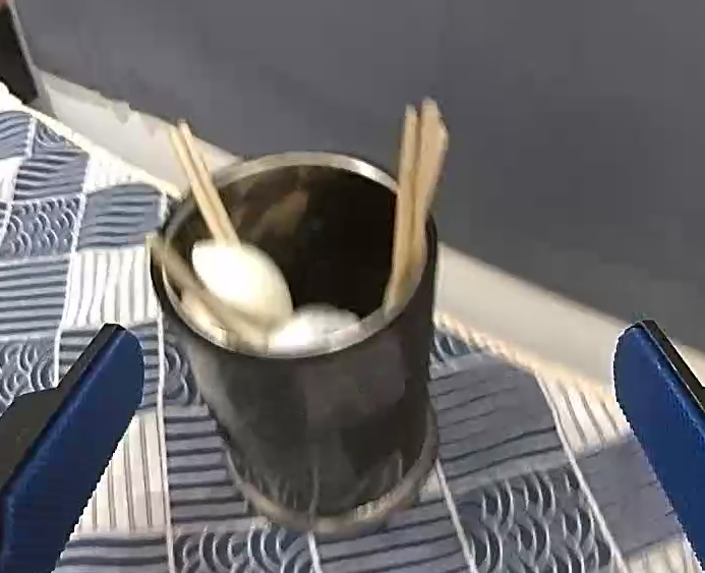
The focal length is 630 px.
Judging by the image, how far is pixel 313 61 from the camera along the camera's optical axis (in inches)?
14.66

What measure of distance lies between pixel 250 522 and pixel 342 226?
6.55 inches

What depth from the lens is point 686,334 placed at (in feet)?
1.11

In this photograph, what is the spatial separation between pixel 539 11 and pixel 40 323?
37.2cm

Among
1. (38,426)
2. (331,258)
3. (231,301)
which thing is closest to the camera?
(38,426)

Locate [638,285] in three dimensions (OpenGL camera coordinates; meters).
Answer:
(0.164, -0.005, -0.336)

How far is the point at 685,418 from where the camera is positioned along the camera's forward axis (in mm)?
86

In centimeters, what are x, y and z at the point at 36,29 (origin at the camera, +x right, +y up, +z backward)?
(-36.8, 27.7, -60.7)

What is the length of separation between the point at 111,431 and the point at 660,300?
317mm

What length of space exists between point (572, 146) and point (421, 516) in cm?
20.6

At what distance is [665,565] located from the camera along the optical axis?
27.4 centimetres

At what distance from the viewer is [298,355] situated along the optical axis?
7.66 inches

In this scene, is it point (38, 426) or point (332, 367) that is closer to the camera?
point (38, 426)

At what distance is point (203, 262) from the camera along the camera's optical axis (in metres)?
0.23

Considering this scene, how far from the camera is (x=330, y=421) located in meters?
0.23

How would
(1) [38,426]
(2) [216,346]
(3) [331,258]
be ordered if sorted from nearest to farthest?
1. (1) [38,426]
2. (2) [216,346]
3. (3) [331,258]

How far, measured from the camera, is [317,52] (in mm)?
363

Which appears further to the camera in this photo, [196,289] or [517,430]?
[517,430]

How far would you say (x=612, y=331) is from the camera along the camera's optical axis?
37.0 cm

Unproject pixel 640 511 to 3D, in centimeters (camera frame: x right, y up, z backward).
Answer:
(15.0, -12.7, -29.7)

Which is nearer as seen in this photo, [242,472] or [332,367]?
[332,367]

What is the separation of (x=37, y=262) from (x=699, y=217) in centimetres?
44.7

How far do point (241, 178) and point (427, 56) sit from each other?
0.13 meters
